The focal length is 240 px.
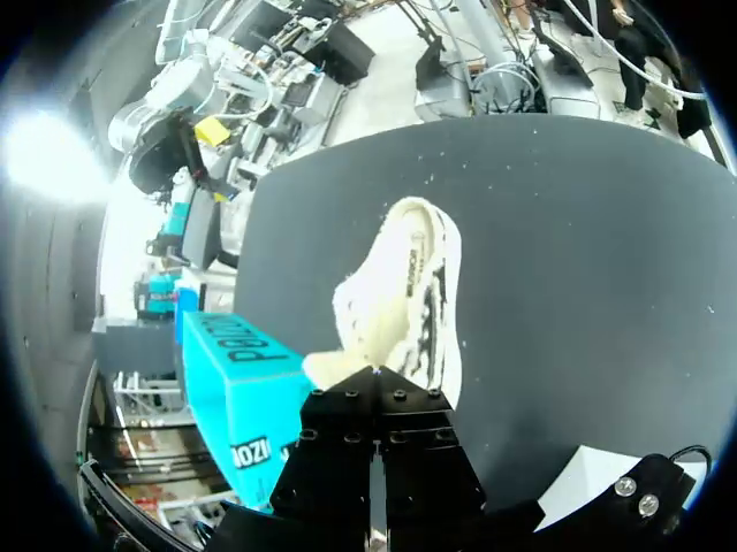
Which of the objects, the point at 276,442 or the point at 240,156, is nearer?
the point at 276,442

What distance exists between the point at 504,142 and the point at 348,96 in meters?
2.025

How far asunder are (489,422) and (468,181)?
267mm

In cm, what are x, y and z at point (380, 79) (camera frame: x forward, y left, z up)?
(142.4, -3.8, 160.2)

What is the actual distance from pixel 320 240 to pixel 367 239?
102 millimetres

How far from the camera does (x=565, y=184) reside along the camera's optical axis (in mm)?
178

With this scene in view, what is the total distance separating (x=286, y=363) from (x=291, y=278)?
0.523 feet

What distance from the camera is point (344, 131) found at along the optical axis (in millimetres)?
1546

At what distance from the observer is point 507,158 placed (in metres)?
0.219

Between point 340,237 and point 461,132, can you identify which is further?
point 340,237

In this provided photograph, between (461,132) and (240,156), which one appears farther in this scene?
(240,156)

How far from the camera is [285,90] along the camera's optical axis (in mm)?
1502

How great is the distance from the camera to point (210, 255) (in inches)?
39.85

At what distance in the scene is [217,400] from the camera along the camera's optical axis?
0.533 metres

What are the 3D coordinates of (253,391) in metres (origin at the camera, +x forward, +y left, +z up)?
(0.265, 0.158, -0.141)

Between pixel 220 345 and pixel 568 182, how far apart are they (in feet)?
1.728

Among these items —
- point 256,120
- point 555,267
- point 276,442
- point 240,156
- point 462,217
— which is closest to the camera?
point 555,267

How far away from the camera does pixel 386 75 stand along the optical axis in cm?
139.5

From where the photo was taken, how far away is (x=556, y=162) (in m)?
0.183

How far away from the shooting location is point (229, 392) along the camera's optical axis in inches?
9.39

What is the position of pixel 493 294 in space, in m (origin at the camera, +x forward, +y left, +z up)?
(0.223, -0.117, -0.012)

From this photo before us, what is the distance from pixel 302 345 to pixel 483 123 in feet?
1.418

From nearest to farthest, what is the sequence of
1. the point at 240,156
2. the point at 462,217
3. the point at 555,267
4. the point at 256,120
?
1. the point at 555,267
2. the point at 462,217
3. the point at 240,156
4. the point at 256,120
